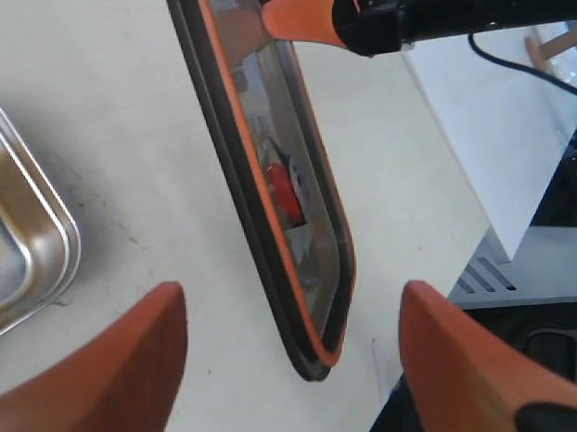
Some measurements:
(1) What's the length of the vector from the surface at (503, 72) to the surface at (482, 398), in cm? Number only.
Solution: 121.4
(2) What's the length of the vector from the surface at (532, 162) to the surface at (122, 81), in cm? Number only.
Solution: 97.5
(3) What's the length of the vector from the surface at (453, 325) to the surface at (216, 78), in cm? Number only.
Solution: 14.8
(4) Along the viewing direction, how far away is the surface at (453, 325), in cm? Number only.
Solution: 9.3
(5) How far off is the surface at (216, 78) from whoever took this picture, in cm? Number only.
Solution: 19.8
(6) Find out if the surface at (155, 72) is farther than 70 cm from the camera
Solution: no
